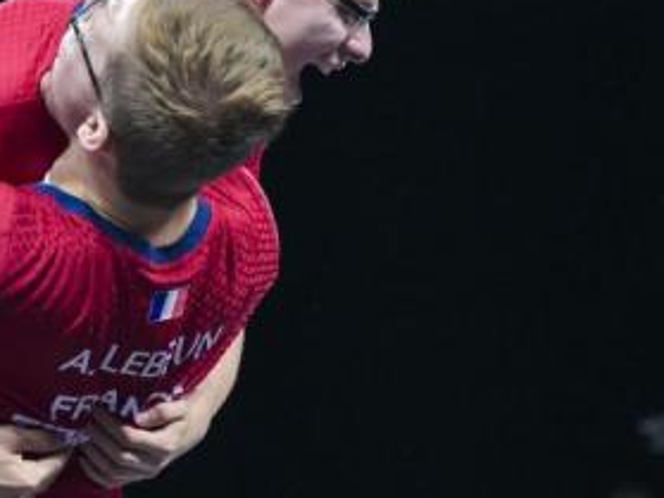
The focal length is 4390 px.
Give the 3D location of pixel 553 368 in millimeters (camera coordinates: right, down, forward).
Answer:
(1027, 553, 20449)

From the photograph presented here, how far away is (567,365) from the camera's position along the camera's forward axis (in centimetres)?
2043

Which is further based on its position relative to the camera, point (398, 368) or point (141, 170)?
point (398, 368)

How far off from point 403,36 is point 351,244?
1402mm

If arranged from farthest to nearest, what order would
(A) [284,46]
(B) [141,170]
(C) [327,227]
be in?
(C) [327,227]
(A) [284,46]
(B) [141,170]

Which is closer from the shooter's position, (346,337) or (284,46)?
(284,46)

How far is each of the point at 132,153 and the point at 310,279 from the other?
1547cm

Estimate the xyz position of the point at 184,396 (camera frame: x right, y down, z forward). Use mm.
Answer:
(-168, 169, 5013)

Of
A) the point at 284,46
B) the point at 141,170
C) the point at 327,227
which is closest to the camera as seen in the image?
the point at 141,170

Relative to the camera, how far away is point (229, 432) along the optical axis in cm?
2045

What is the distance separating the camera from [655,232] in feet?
65.9

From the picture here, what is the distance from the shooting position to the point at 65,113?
458 centimetres

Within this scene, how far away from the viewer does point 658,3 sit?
19.2 metres

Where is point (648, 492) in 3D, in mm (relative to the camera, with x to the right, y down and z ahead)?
(1376, 1056, 19163)

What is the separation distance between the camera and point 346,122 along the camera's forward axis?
62.4 ft

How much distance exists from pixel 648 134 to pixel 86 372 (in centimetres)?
1540

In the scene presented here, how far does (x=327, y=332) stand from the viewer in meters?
20.2

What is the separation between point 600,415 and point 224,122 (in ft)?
53.4

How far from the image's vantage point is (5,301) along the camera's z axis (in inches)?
174

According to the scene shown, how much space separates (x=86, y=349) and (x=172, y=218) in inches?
6.6

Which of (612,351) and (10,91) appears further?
(612,351)

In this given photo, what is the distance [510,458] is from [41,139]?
52.8ft

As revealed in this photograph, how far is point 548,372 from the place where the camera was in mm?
20487
